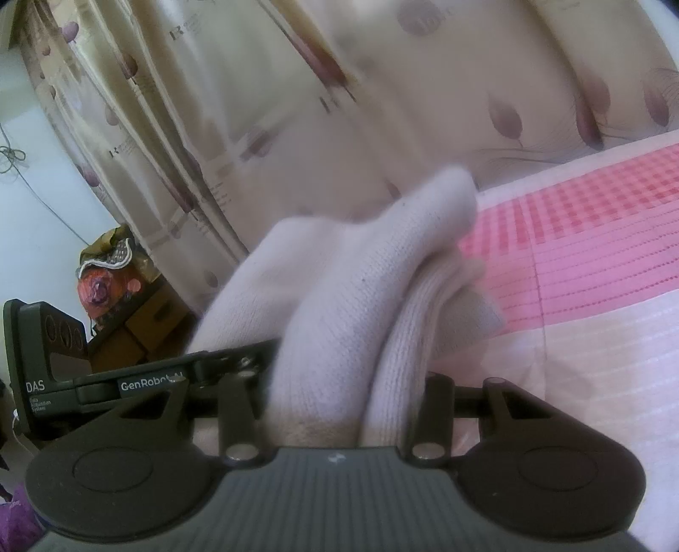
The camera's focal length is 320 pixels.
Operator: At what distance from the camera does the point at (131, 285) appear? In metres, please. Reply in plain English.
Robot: Looking through the camera, the point at (131, 285) is about 0.965 metres away.
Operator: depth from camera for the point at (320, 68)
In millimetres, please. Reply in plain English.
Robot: Along the camera's viewing axis, the point at (320, 68) is 441 millimetres out.
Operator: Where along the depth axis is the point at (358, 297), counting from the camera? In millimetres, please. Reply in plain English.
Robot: The depth of the point at (358, 297) is 98 millimetres.
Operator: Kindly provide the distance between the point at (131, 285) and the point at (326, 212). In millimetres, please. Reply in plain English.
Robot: Measured point to point, the point at (131, 285) and the point at (326, 212) are 792 millimetres apart.
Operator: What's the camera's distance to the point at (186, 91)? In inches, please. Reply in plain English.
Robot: The point at (186, 91) has a depth from the camera of 23.3 inches.
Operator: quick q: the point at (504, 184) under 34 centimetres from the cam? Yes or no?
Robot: no
